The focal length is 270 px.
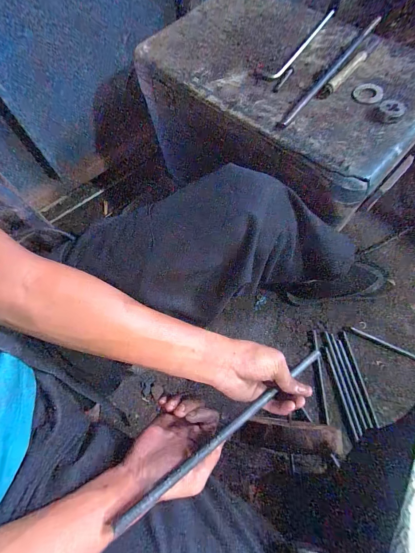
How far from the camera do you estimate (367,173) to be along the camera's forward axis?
1.161 ft

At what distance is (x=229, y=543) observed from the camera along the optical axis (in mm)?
298

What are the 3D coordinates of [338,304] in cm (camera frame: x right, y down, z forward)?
(31.4, 6.8, 64.2)

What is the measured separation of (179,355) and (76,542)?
0.19m

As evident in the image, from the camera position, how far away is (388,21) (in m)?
0.44

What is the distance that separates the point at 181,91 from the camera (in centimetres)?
45.2

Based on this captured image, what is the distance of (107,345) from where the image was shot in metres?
0.28

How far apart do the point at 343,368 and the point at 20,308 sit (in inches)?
25.70

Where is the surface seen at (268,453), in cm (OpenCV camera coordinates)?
(9.3, 27.2, 41.2)

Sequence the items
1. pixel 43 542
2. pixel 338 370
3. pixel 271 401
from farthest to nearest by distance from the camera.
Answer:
pixel 338 370 → pixel 271 401 → pixel 43 542

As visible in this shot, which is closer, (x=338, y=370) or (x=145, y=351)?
(x=145, y=351)

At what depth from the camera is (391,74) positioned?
0.42m

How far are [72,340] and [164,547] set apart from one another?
239 millimetres

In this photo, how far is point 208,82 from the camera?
43.4cm

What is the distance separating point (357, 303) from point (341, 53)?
499 millimetres

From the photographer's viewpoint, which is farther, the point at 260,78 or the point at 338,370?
the point at 338,370

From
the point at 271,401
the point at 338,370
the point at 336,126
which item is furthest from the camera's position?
the point at 338,370

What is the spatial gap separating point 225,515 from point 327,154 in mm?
482

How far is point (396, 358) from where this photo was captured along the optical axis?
24.68 inches

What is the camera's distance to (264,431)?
0.44 metres

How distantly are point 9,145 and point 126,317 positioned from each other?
382 mm

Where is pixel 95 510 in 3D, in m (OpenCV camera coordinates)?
(-0.113, 0.236, 0.270)

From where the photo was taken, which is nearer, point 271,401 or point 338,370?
point 271,401
